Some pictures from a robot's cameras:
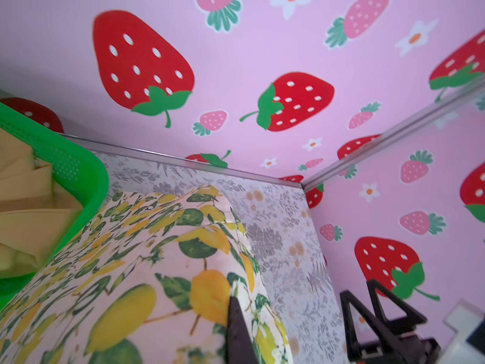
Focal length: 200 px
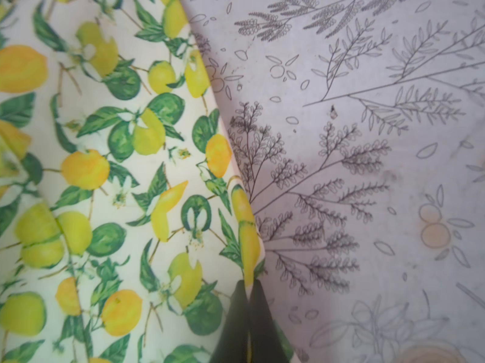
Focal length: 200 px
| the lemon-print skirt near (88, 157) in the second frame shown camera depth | 123 mm |
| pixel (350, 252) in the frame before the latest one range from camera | 735 mm |
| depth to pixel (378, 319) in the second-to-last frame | 333 mm |
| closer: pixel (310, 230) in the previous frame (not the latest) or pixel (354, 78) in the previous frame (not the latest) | Pixel (354, 78) in the previous frame (not the latest) |
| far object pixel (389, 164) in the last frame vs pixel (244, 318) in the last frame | Pixel (389, 164) in the last frame |
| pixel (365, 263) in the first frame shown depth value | 695 mm |
